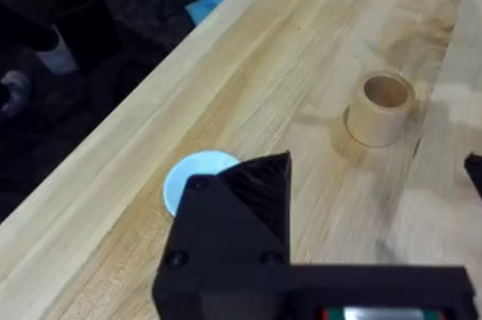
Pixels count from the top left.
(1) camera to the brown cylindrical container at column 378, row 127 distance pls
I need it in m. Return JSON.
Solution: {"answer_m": 0.382}
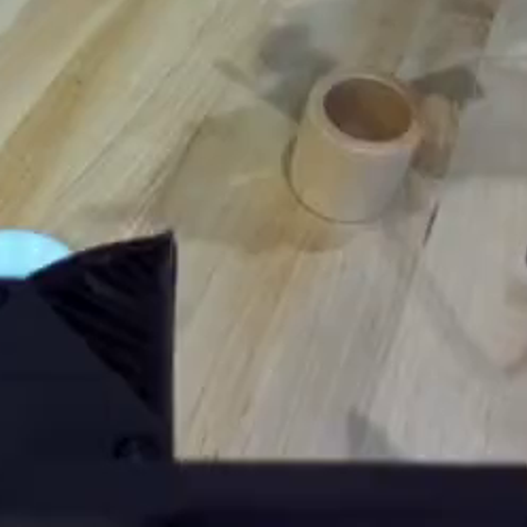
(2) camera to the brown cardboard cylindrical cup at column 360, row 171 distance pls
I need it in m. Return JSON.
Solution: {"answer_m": 0.375}
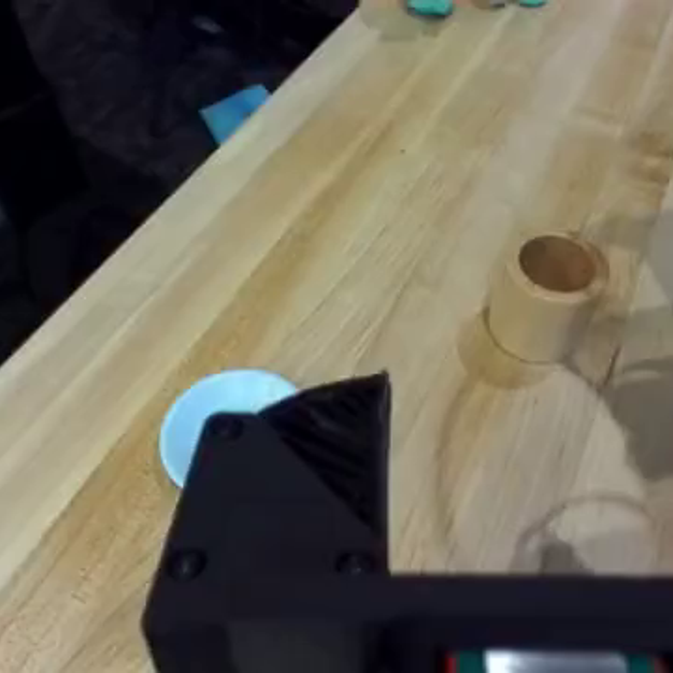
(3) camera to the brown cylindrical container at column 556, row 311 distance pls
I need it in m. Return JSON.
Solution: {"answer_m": 0.371}
